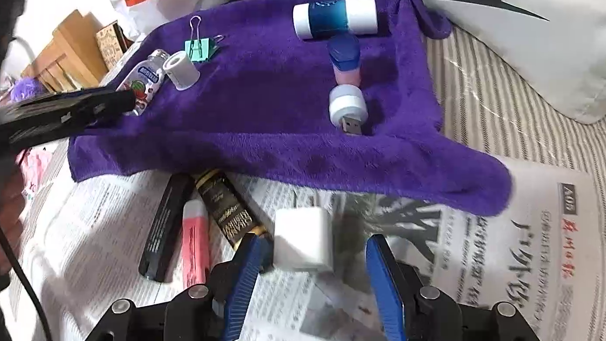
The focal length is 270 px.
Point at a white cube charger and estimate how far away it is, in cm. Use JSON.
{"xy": [303, 240], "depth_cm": 11.0}
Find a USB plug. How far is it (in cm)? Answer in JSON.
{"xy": [349, 111], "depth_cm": 15.4}
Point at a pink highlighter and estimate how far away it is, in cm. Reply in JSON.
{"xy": [194, 241], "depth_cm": 14.4}
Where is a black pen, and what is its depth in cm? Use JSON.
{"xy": [163, 228], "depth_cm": 15.5}
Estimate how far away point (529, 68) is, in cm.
15.4
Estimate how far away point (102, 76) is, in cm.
65.2
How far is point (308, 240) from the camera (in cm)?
11.0
